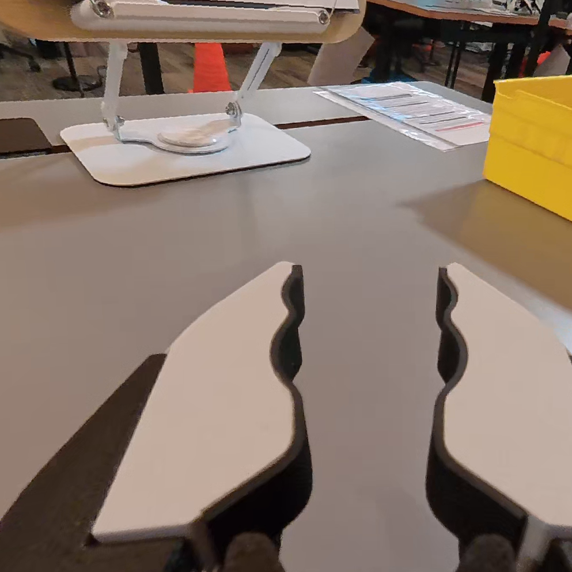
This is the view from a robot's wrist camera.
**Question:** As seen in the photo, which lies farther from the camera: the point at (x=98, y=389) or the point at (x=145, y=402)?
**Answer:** the point at (x=98, y=389)

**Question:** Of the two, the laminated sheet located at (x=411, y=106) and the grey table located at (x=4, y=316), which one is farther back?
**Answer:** the laminated sheet

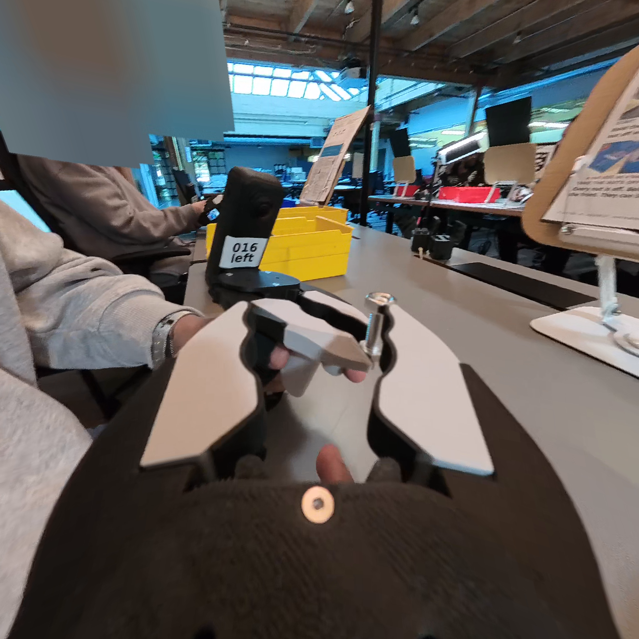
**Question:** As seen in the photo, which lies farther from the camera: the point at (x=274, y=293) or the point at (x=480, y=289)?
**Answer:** the point at (x=480, y=289)

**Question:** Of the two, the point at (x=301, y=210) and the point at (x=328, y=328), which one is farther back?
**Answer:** the point at (x=301, y=210)

